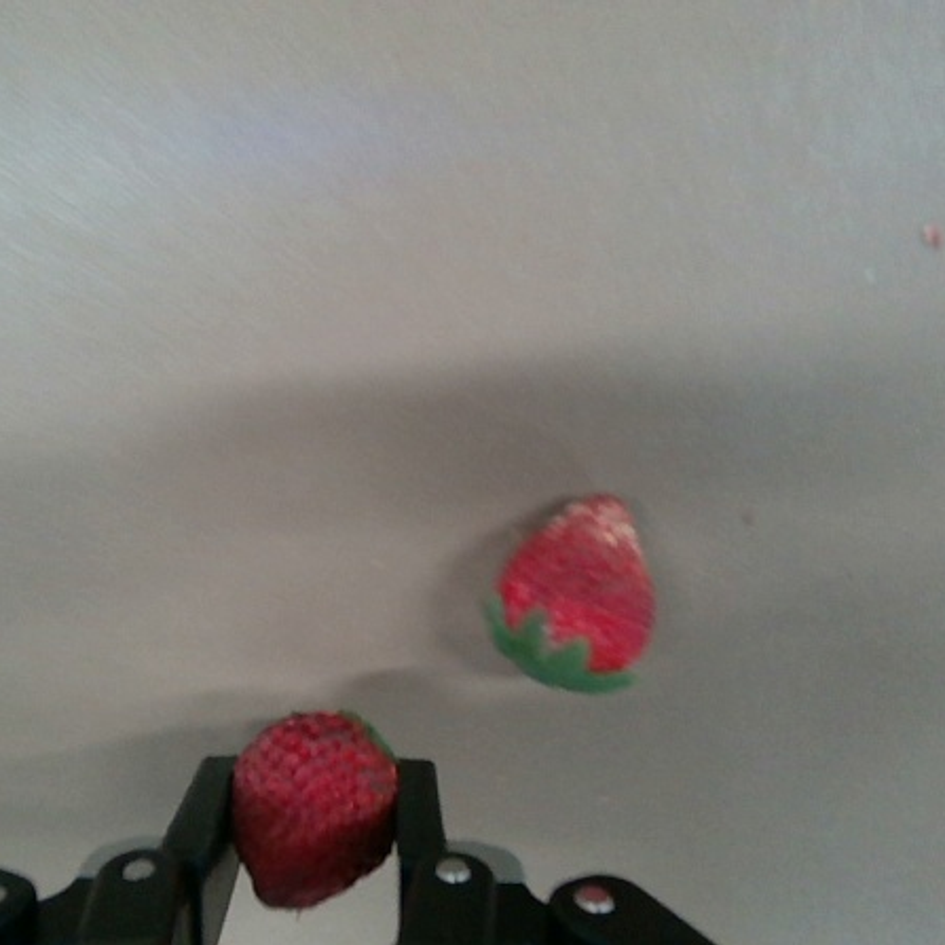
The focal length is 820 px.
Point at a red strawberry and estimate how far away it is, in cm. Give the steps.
Pixel: (316, 781)
Endpoints: (315, 713), (315, 903)
Size in pixels = 903 - 713 = 190 px
True size ≈ 3.2 cm
Distance from the camera = focal length * true size / size in pixels = 820 * 3.2 / 190 = 13.8 cm
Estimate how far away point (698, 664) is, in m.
0.176
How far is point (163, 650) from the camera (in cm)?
17.1
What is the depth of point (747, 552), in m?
0.170
